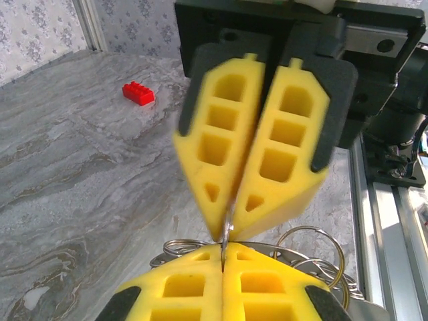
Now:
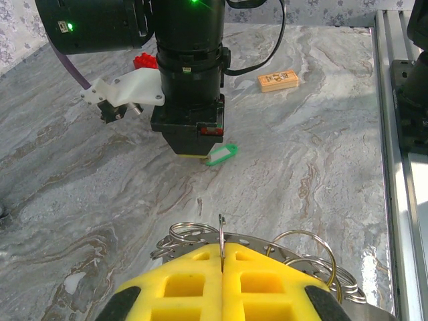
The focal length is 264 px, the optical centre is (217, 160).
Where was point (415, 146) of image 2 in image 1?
[379, 176]
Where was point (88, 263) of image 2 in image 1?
[54, 277]
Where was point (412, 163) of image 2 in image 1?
[377, 191]
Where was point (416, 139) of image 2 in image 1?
[380, 170]
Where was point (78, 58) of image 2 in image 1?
[68, 82]
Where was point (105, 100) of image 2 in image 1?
moved
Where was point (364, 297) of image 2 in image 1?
hidden
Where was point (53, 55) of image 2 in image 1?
[43, 78]
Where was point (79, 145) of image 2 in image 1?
[59, 161]
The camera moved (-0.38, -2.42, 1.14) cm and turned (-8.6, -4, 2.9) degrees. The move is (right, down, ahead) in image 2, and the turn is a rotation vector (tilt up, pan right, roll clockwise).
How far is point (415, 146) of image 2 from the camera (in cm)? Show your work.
Same point in image 1: (379, 176)
Lens distortion: small
Without the rotation = (379, 176) rotated by (8.6, 4, -2.9) degrees = (406, 127)
Parallax in y = 127 − 146 = -19 px
Pixels from centre = 127 − 160 = -33 px
Depth = (focal length × move down − pixels from centre × move ahead) / parallax = (264 × (-2.42) − (-33) × 1.14) / (-19) = (-638.88 − (-37.62)) / (-19) = -601.26 / (-19) = 31.6 cm
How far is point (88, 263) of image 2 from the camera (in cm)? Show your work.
Same point in image 1: (54, 277)
Lens distortion: small
Without the rotation = (54, 277) rotated by (8.6, 4, -2.9) degrees = (91, 236)
Parallax in y = 236 − 263 = -27 px
Pixels from centre = 236 − 160 = 76 px
Depth = (focal length × move down − pixels from centre × move ahead) / parallax = (264 × (-2.42) − 76 × 1.14) / (-27) = (-638.88 − 86.64) / (-27) = -725.52 / (-27) = 26.9 cm
